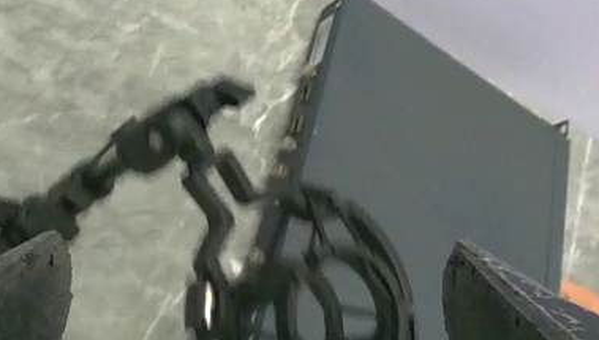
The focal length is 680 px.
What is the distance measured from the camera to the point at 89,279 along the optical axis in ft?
1.43

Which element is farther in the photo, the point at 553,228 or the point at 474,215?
the point at 553,228

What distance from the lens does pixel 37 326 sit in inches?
5.02

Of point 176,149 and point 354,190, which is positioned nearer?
point 176,149

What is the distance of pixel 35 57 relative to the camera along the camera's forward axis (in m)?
0.45

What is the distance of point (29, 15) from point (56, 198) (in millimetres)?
215

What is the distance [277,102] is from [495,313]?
456 mm

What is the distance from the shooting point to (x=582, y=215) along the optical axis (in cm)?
78.2

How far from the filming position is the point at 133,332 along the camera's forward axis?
1.456 ft

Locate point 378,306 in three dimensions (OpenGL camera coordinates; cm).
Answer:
(2.8, -4.9, -24.7)

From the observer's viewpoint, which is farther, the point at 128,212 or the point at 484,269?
the point at 128,212

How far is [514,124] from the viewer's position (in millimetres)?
643

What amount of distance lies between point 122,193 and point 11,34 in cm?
12.7

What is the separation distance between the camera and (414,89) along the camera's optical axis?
57.6 cm

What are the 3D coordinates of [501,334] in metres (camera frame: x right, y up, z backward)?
(0.032, -0.026, -0.110)

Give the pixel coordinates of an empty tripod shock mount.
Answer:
(302, 324)

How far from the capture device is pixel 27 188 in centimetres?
42.5

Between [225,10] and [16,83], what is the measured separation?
0.18 metres
